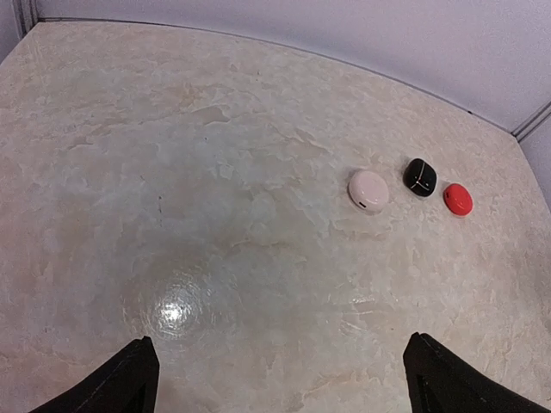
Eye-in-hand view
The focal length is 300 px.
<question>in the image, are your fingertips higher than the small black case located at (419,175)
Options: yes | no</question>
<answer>no</answer>
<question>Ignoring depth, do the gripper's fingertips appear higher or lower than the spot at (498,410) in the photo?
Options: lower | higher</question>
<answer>higher</answer>
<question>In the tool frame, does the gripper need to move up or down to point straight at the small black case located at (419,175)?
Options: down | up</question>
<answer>down</answer>
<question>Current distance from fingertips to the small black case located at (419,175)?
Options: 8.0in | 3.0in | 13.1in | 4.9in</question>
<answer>13.1in</answer>
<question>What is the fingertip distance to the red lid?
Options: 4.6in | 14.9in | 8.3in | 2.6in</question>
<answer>14.9in</answer>
